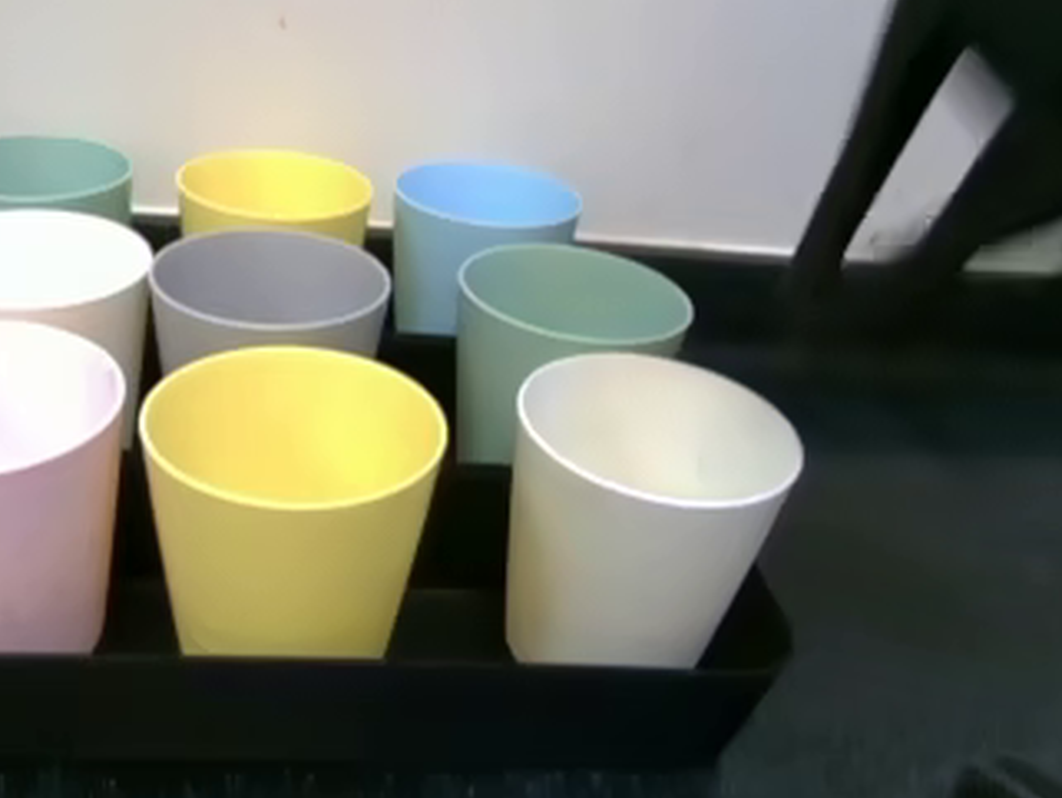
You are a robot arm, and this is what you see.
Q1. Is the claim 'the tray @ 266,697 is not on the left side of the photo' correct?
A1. no

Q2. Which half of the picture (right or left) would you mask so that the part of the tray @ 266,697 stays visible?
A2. right

